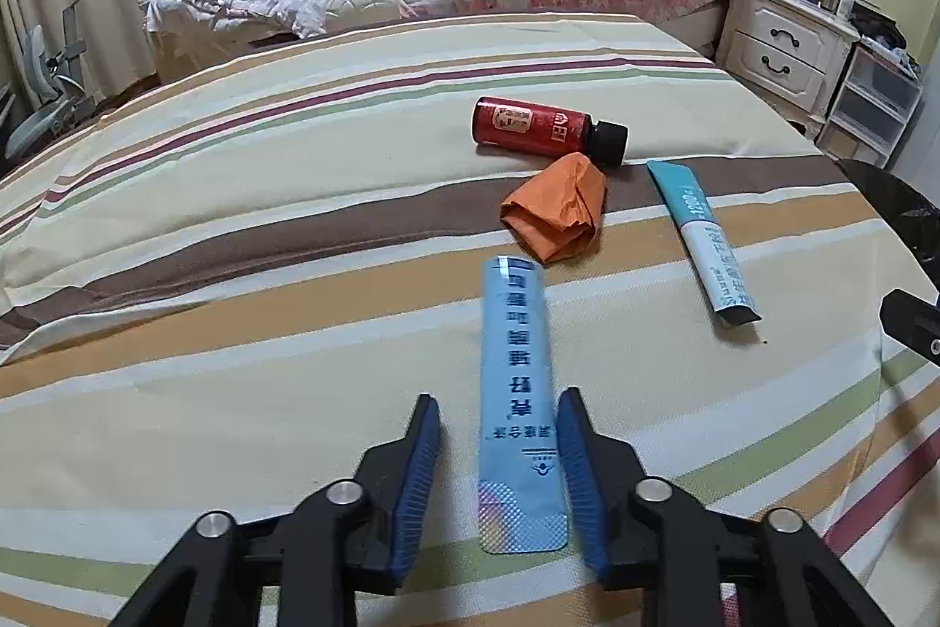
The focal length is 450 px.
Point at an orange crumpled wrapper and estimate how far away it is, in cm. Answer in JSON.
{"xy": [554, 209], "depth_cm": 16.1}
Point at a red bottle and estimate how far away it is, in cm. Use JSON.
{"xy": [543, 129], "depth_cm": 19.1}
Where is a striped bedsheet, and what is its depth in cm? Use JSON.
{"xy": [201, 260], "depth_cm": 16.3}
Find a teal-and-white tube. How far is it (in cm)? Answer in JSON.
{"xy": [703, 245], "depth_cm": 15.8}
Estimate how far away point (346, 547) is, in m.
0.066
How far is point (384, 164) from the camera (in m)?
0.200
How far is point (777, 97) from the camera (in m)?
1.416
